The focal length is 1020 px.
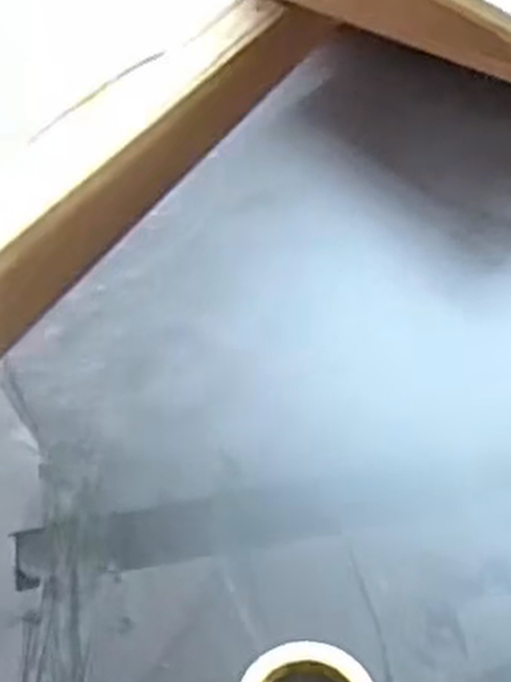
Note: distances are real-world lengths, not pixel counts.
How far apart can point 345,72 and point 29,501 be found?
1.806ft

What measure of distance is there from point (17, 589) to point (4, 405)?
154 mm

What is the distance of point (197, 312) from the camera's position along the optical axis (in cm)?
92.9

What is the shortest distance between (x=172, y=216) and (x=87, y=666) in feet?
1.355

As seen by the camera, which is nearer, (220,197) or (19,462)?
(19,462)

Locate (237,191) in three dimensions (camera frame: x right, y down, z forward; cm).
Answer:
(-1.6, -13.8, 97.0)

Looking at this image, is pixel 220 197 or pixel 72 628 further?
pixel 220 197

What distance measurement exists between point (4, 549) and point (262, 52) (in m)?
0.596

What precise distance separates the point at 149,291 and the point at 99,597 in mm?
285

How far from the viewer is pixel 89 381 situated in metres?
0.839

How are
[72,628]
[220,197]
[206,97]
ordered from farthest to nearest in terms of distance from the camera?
[206,97] → [220,197] → [72,628]

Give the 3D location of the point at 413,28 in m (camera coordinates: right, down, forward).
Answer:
(0.159, -0.311, 1.052)

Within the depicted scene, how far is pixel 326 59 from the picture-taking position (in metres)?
1.076

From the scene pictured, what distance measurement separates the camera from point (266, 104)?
1056 mm

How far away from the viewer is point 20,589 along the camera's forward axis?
2.544 ft

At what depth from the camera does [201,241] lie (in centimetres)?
94.9

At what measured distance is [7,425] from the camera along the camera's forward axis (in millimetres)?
827

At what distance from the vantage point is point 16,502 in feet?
2.605

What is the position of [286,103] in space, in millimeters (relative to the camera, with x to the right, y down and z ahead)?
(32, -236, 1050)

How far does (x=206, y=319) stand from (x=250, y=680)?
35.7 centimetres

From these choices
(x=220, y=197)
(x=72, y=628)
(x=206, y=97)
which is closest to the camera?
(x=72, y=628)

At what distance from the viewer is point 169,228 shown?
3.123 feet
